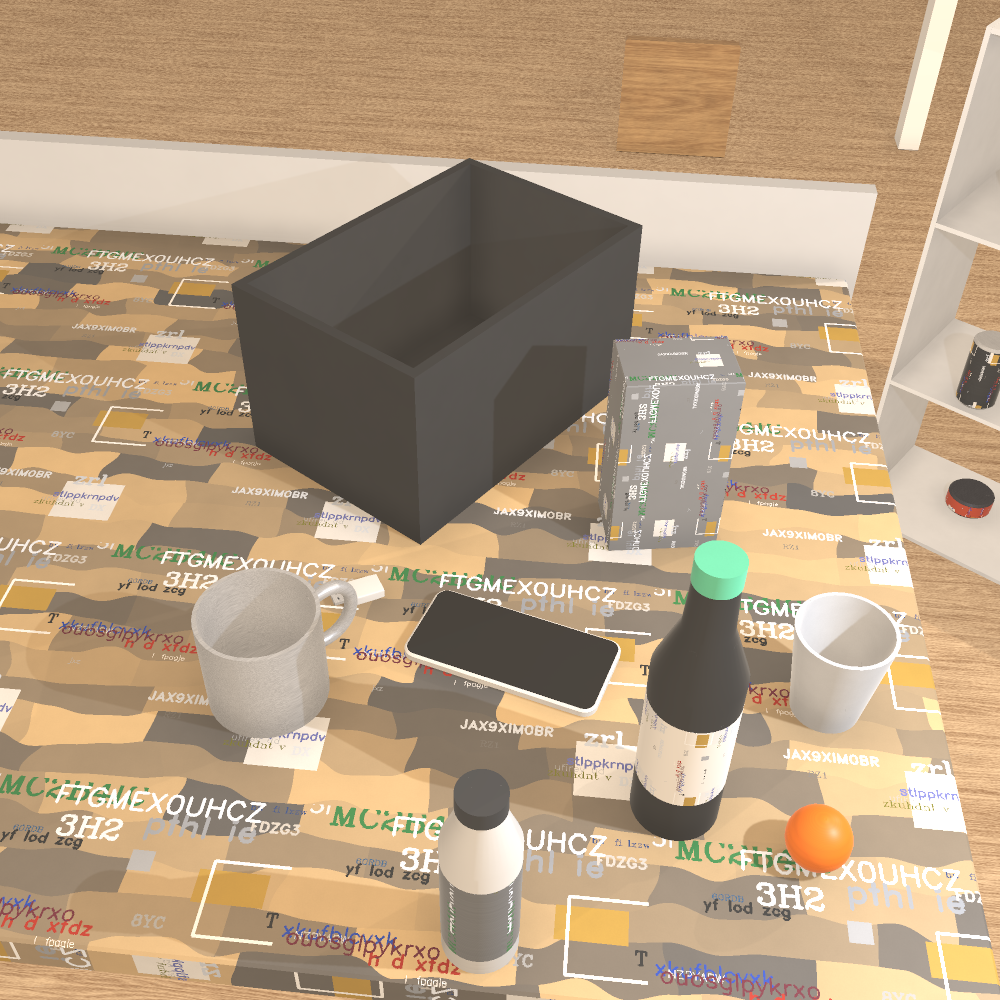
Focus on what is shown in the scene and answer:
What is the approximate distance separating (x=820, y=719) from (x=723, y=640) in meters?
0.207

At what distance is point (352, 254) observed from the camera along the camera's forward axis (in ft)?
3.493

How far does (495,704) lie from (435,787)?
83mm

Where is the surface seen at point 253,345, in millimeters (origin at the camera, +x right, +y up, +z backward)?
(-206, 129, -1003)

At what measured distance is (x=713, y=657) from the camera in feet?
2.253

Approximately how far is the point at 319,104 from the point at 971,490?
2.318 meters

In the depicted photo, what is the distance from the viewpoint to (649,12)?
4.290 metres

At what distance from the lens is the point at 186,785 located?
81.7 centimetres

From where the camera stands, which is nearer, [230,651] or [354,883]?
[354,883]

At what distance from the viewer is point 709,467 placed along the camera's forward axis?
0.942 metres

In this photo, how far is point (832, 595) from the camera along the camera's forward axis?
2.779 feet

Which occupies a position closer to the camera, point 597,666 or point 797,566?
point 597,666

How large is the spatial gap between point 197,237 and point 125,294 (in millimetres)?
133

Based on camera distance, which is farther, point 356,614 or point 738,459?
point 738,459

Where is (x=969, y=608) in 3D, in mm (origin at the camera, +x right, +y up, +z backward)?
(833, -192, -2131)

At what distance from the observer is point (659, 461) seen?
36.75 inches

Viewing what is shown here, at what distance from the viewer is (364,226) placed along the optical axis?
106.1cm
